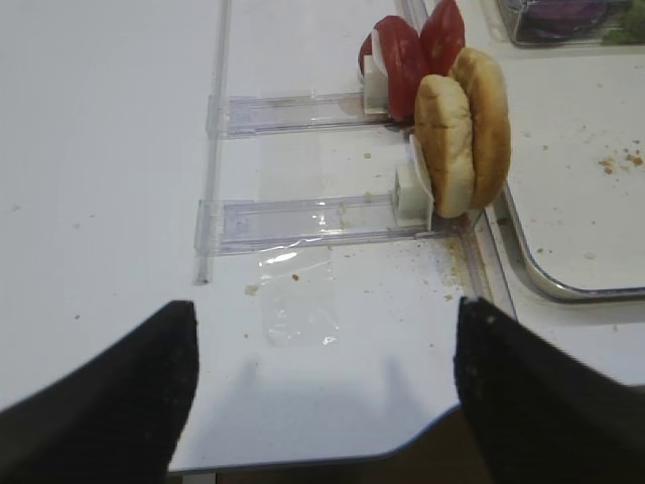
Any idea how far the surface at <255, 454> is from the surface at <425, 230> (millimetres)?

~165 millimetres.

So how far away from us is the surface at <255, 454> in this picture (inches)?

~10.0 inches.

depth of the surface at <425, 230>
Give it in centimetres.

~32.0 centimetres.

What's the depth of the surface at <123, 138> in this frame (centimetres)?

~37.7 centimetres.

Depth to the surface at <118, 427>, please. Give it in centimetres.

~7.8 centimetres.

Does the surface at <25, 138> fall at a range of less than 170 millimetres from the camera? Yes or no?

No.

